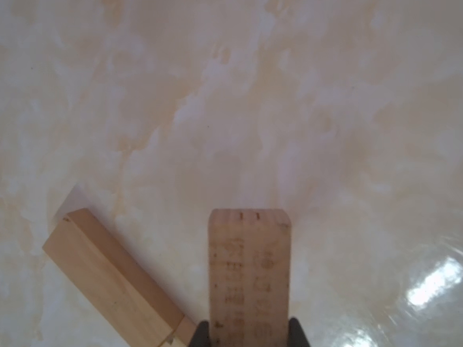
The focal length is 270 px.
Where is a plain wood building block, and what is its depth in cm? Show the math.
Pixel: (130, 299)
Edges: (59, 222), (166, 339)
Span in pixels = √((166 − 59)² + (339 − 222)²) = 159 px
Actual span ≈ 7.5 cm
Distance = focal length × actual span / span in pixels = 270 × 7.5 / 159 = 12.7 cm
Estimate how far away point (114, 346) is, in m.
0.15
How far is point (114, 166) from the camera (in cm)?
13.7
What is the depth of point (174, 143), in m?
0.13
